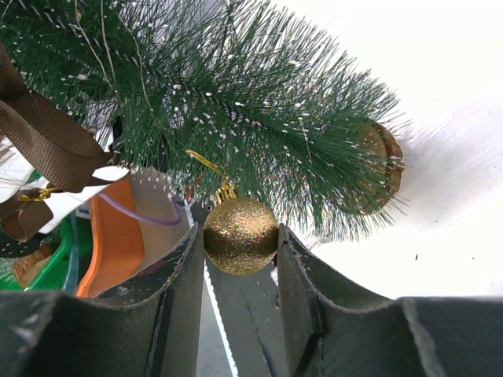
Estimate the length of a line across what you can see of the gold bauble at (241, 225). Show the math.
True size ≈ 3.6 cm
Endpoints: (241, 197), (241, 274)
Size in pixels = 274 - 197 = 77 px
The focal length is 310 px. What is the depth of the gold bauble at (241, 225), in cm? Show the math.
Distance from the camera = focal length · true size / size in pixels = 310 · 3.6 / 77 = 14.5 cm
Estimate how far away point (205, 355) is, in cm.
42.7
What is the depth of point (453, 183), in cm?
24.7
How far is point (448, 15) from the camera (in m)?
0.27
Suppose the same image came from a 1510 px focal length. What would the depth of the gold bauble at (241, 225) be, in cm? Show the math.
Distance from the camera = focal length · true size / size in pixels = 1510 · 3.6 / 77 = 70.6 cm
